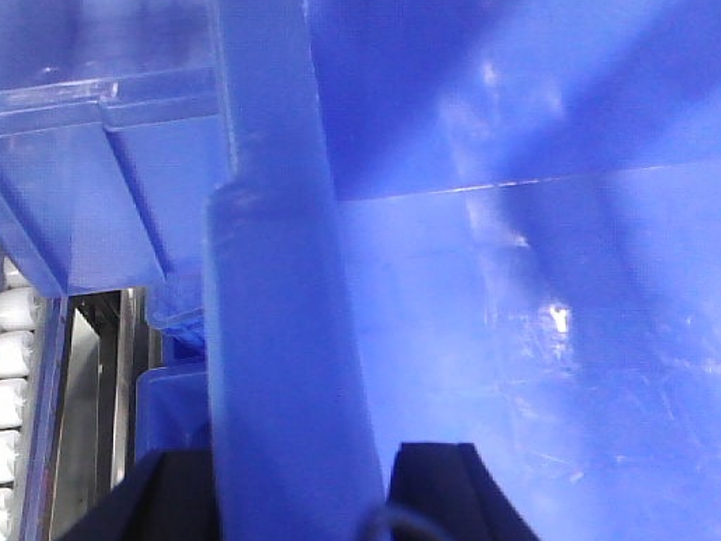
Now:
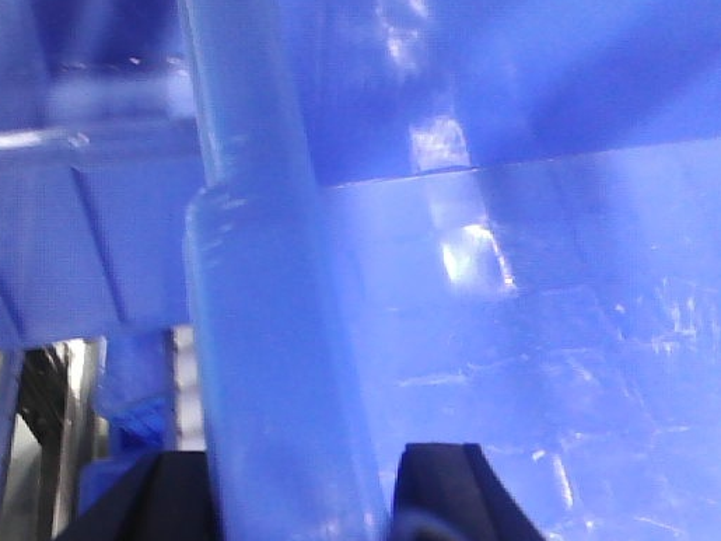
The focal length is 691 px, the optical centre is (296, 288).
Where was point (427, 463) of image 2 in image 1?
on the gripper
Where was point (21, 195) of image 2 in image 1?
[50, 153]
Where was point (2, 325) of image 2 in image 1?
[43, 277]
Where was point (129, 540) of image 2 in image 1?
on the gripper
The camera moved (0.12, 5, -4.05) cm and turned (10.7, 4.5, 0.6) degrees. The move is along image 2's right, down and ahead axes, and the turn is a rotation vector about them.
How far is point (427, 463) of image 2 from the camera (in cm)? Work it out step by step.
Match in image 1: it moves with the camera, so can't triangulate
Depth by eye ~ 10.1 cm
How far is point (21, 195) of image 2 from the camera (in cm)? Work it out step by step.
Match in image 1: (50, 153)
Lens distortion: small
With the camera's turn undone = (50, 153) rotated by (-10.7, -4.5, -0.6) degrees = (-9, 285)
Parallax in y = 285 - 195 = 90 px
Pixels from centre = 285 - 288 = -3 px
Depth = (focal length * move down - pixels from centre * move ahead) / parallax = (691 * 5 - (-3) * (-4.05)) / 90 = (3455 - 12.15) / 90 = 3442.85 / 90 = 38.3 cm
